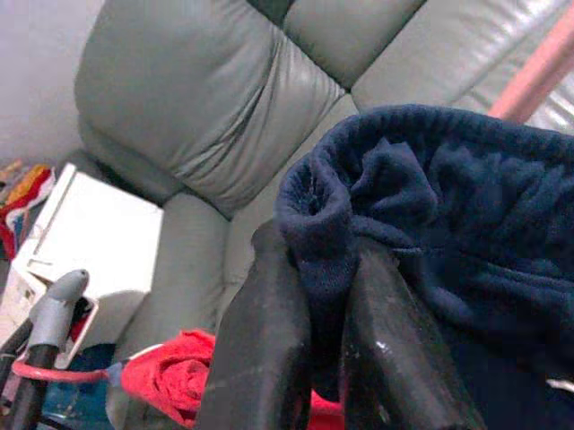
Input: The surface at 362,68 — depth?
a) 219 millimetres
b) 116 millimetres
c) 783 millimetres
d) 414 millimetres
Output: c
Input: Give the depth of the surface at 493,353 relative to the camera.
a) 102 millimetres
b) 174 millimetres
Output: a
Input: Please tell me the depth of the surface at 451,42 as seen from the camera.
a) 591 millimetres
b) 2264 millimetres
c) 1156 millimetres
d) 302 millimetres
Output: a
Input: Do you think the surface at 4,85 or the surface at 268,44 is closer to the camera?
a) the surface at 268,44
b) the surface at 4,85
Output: a
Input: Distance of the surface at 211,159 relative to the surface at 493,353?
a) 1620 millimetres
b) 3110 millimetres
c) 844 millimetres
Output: c
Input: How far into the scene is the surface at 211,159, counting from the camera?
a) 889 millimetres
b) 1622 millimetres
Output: a
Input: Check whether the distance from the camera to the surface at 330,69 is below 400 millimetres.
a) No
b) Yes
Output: a
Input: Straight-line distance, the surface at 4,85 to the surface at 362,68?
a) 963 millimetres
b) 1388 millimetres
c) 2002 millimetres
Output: a
